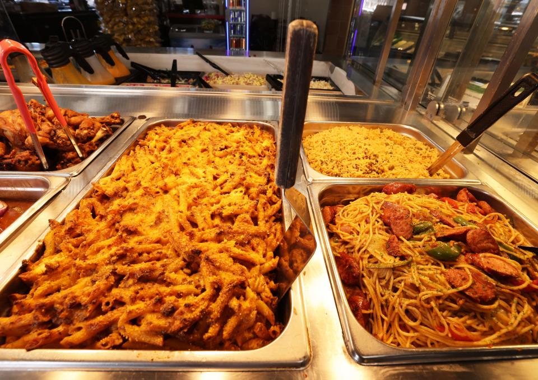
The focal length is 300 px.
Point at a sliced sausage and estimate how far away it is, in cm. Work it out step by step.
Position in the image: (492, 265)
Opposite edges: (465, 256), (519, 274)
Size in pixels = √((519 − 465)² + (274 − 256)²) = 57 px
True size ≈ 6.1 cm
Depth = focal length × true size ÷ size in pixels = 300 × 6.1 ÷ 57 = 32.1 cm
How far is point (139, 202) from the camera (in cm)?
36.3
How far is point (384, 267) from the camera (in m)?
0.341
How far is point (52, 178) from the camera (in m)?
0.408
